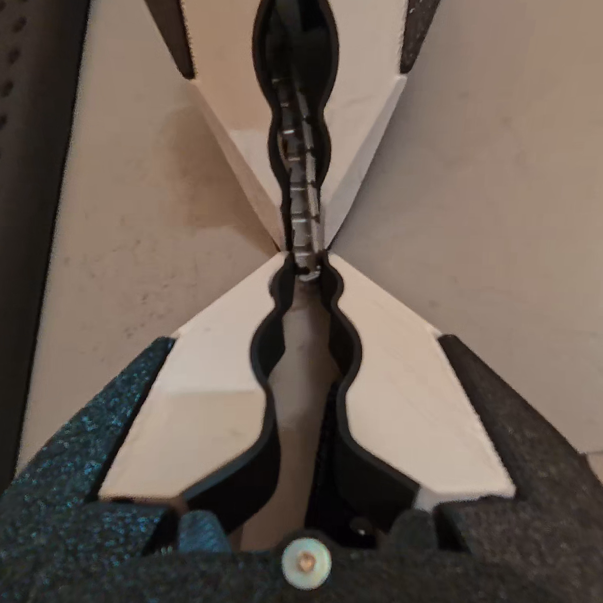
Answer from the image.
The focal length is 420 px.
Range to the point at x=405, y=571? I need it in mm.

Its depth is about 51 mm.

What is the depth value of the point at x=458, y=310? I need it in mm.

Approximately 140 mm.

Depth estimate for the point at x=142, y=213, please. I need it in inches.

Its depth is about 8.1 in.

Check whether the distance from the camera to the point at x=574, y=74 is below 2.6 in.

No.

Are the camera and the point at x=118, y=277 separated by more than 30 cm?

No.

